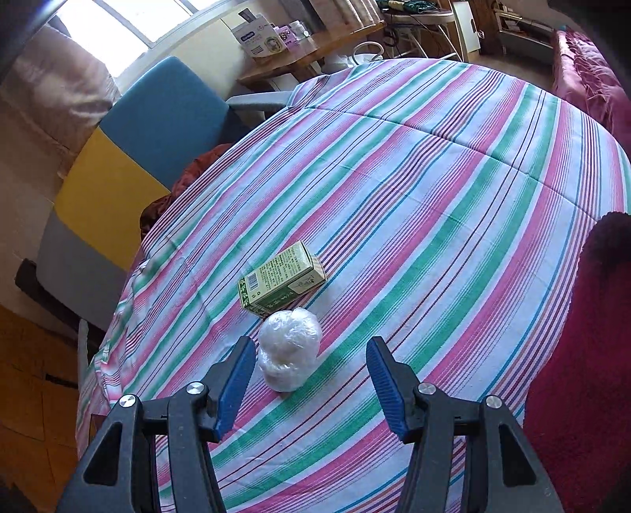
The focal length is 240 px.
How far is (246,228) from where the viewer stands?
0.290 m

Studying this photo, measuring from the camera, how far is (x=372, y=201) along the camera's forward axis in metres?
0.216

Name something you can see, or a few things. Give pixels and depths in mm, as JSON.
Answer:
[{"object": "striped cloth", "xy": [454, 190], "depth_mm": 180}]

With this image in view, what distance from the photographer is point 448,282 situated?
0.508 ft

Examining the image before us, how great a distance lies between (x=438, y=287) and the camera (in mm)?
157

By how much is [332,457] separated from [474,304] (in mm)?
148

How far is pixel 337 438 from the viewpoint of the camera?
0.144 meters

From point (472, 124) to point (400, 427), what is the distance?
30.9 cm

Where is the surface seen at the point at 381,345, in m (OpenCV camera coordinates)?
(0.033, 0.033, 0.107)

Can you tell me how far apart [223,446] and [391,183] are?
306 mm

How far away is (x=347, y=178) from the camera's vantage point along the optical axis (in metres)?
0.247

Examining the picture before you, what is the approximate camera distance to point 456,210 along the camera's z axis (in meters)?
0.172

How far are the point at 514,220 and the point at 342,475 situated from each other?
237 mm

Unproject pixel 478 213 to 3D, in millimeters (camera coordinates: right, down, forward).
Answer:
(140, -51, 161)

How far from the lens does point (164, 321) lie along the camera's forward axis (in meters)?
0.303

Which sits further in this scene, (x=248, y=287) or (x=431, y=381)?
(x=248, y=287)

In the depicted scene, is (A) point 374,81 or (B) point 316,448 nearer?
(B) point 316,448

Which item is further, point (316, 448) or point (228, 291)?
point (228, 291)
